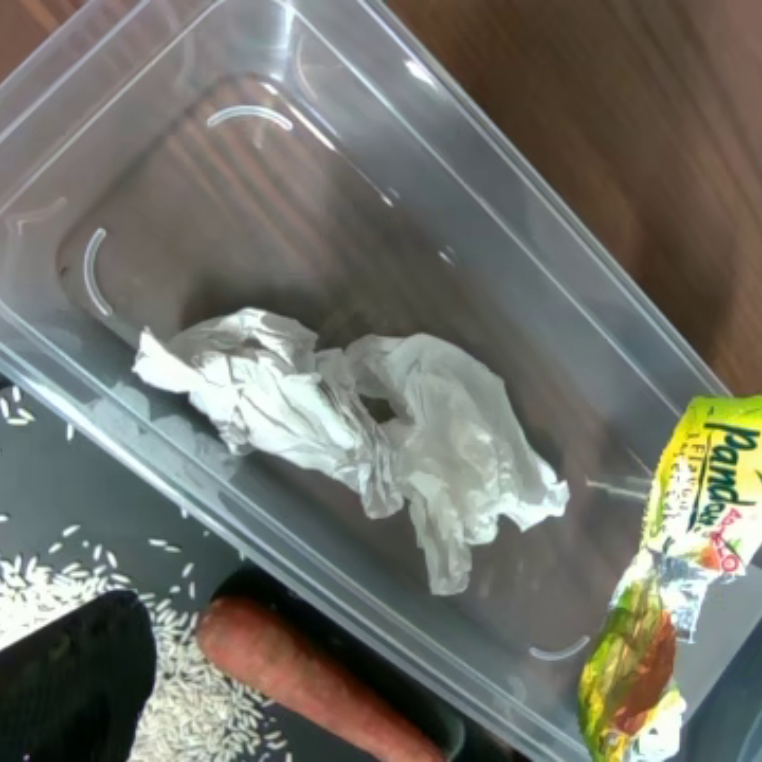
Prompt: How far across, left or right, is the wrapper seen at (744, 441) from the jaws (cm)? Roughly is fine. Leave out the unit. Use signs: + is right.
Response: 10

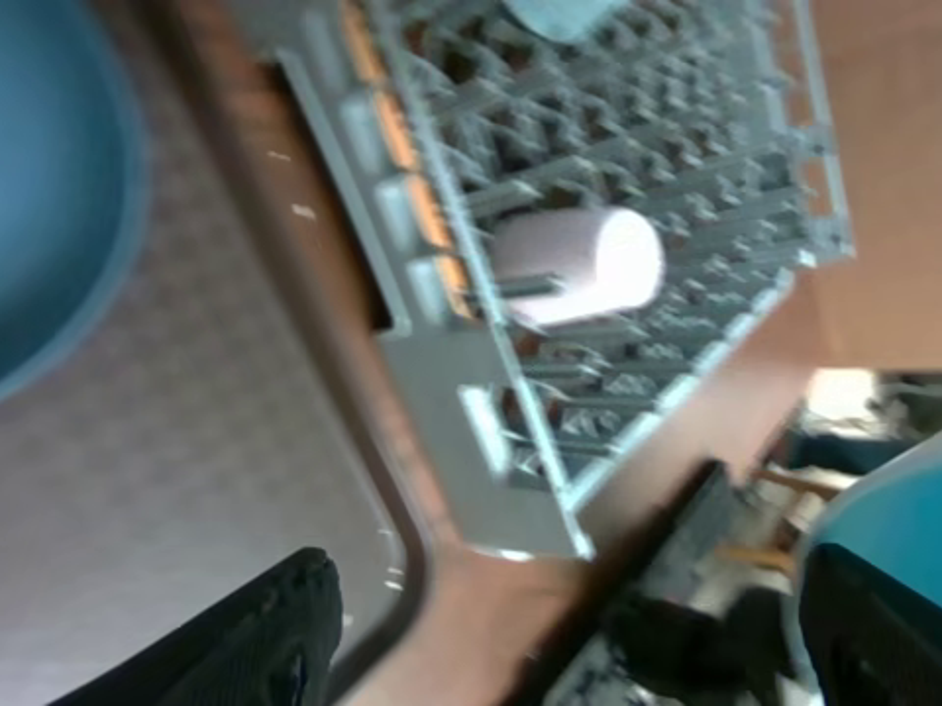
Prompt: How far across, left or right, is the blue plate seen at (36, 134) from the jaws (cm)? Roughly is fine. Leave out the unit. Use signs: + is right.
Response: -20

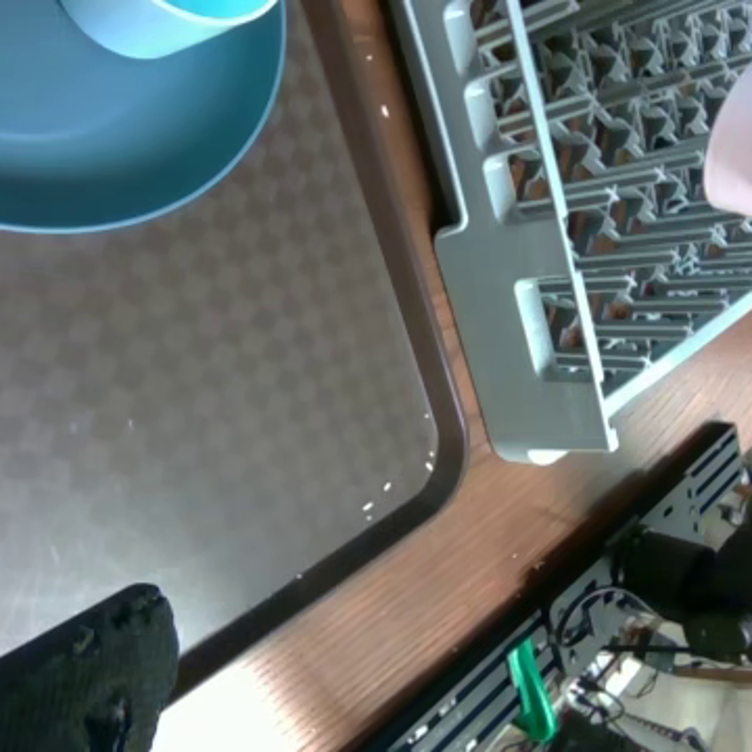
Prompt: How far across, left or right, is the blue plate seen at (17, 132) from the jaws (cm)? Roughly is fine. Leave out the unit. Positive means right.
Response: -19

